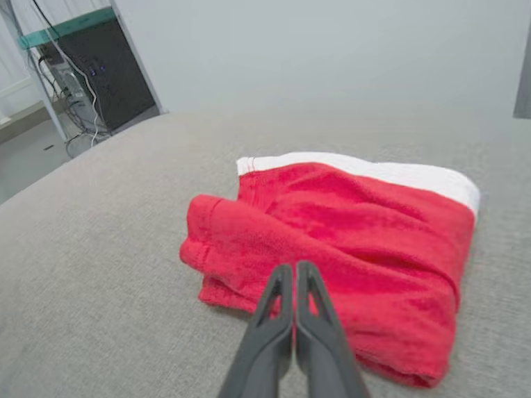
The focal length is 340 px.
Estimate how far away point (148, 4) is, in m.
0.88
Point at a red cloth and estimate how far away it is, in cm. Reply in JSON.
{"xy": [359, 242], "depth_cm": 19.4}
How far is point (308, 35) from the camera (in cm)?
71.5
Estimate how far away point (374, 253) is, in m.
0.19
